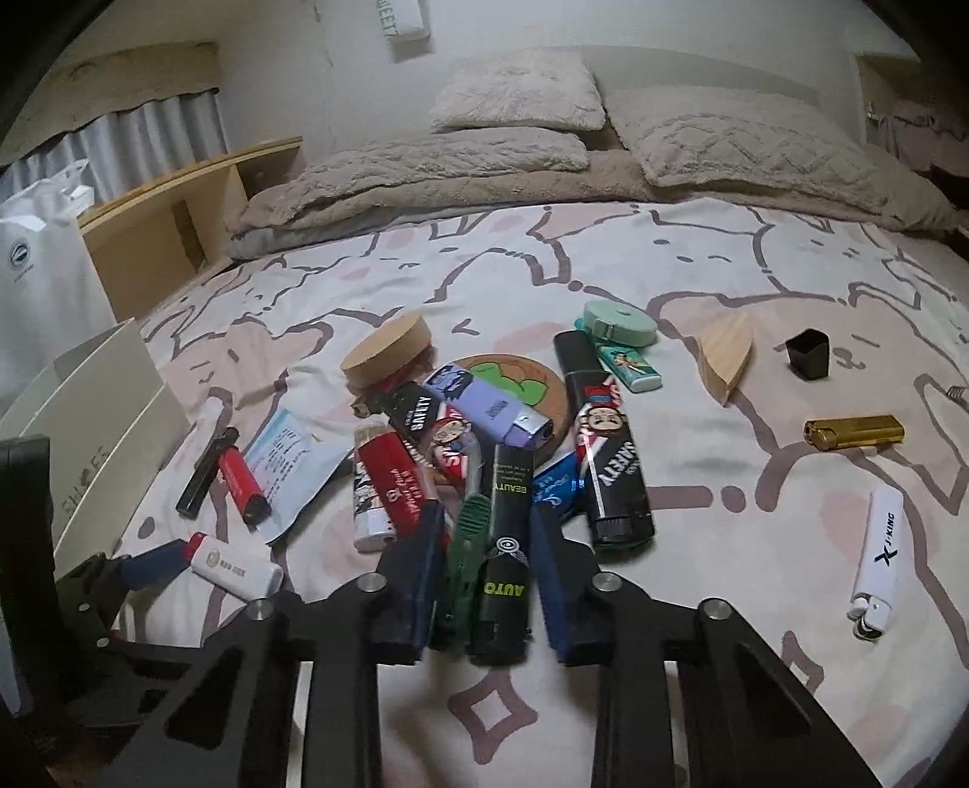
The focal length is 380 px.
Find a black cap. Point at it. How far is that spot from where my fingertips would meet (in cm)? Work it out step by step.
Where the fingertips would meet: pixel (490, 520), depth ≈ 12.9 cm
Black cap: pixel (576, 354), depth ≈ 21.3 cm
Ahead = object depth − fingertip depth = 21.3 − 12.9 = 8.4 cm
Right of the fingertips ≈ 5.1 cm
Down from the fingertips ≈ -7.3 cm
Total distance = √(ahead² + right² + down²) = √(8.4² + 5.1² + (-7.3)²) = 12.2 cm
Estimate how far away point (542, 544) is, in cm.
10.0
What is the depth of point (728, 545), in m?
0.12
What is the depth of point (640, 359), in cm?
20.5
